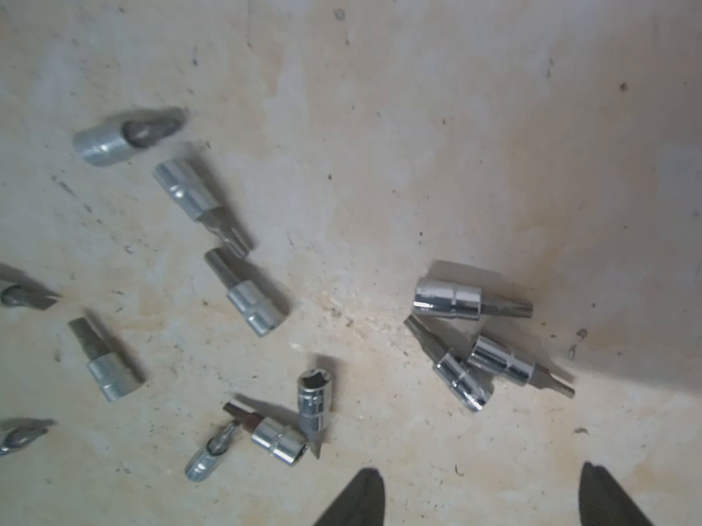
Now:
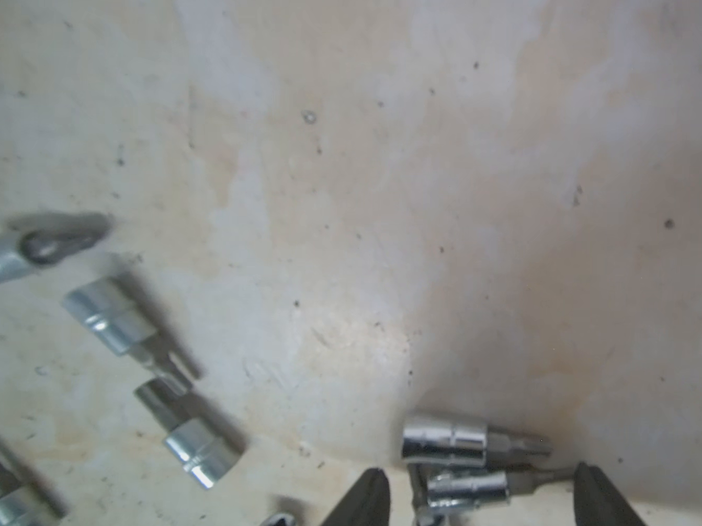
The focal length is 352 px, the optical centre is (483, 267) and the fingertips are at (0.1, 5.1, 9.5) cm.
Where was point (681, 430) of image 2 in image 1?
[643, 274]
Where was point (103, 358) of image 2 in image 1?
[179, 234]
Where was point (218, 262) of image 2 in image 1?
[269, 144]
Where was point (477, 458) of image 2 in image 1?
[473, 312]
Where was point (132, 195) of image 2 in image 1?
[203, 90]
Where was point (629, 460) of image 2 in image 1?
[601, 304]
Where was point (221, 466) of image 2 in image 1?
[269, 319]
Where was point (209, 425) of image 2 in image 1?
[260, 288]
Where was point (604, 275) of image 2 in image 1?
[573, 136]
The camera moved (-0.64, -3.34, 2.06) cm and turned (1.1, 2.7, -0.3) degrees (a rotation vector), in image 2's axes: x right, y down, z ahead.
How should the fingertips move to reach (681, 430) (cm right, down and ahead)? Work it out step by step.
In image 1: (643, 274)
Lens distortion: small
With the camera's turn undone = (643, 274) rotated by (-1.1, -2.7, 0.3) degrees = (623, 281)
Disparity in y = 281 − 430 = -149 px
Pixels from centre = 281 − 267 = 14 px
Depth = (focal length × move down − pixels from centre × move ahead) ÷ disparity = (352 × (-3.34) − 14 × 2.06) ÷ (-149) = (-1175.68 − 28.84) ÷ (-149) = -1204.52 ÷ (-149) = 8.1 cm
Right of the camera ≈ 4.6 cm
Down from the camera ≈ 3.5 cm
From the fingertips = (right, down, depth) − fingertips = (4.6, 3.5, 8.1) − (0.1, 5.1, 9.5) = (4.5, -1.6, -1.4) cm
Between the fingers? no
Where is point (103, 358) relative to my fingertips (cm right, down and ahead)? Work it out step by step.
In image 1: (179, 234)
Lens distortion: small
With the camera's turn undone = (179, 234) rotated by (-1.1, -2.7, 0.3) degrees = (150, 238)
Disparity in y = 238 − 358 = -120 px
Pixels from centre = 238 − 267 = -29 px
Depth = (focal length × move down − pixels from centre × move ahead) ÷ disparity = (352 × (-3.34) − (-29) × 2.06) ÷ (-120) = (-1175.68 − (-59.74)) ÷ (-120) = -1115.94 ÷ (-120) = 9.3 cm
Right of the camera ≈ -10.1 cm
Down from the camera ≈ 2.2 cm
From the fingertips = (right, down, depth) − fingertips = (-10.1, 2.2, 9.3) − (0.1, 5.1, 9.5) = (-10.2, -2.9, -0.2) cm
Between the fingers? no
